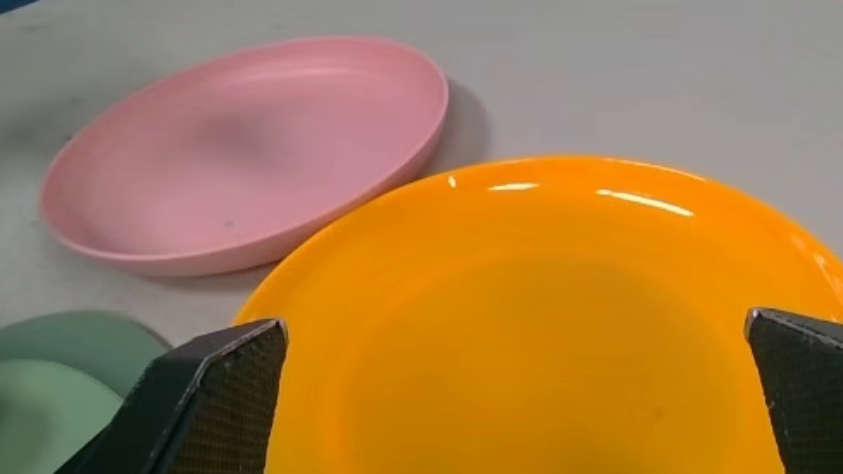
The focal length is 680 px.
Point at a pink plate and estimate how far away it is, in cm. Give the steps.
Location: (230, 157)
Edge pixels: (49, 224), (446, 92)
Size in pixels = sqrt((446 - 49)^2 + (224 - 92)^2) = 418 px
Real size: about 18.5 cm
Depth = focal length * real size / size in pixels = 680 * 18.5 / 418 = 30.1 cm
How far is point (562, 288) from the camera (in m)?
0.227
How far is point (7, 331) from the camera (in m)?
0.260
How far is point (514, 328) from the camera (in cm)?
21.9
